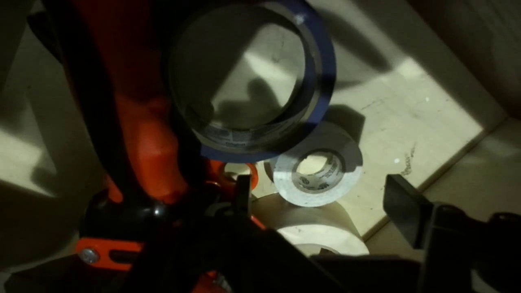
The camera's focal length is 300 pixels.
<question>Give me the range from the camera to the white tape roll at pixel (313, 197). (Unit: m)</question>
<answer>0.205 metres</answer>
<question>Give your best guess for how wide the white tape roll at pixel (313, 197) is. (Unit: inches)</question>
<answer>2.4 inches</answer>
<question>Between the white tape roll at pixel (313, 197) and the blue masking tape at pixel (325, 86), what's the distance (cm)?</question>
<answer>8.1 centimetres</answer>
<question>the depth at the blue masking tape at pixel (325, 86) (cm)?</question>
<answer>16.2 centimetres</answer>
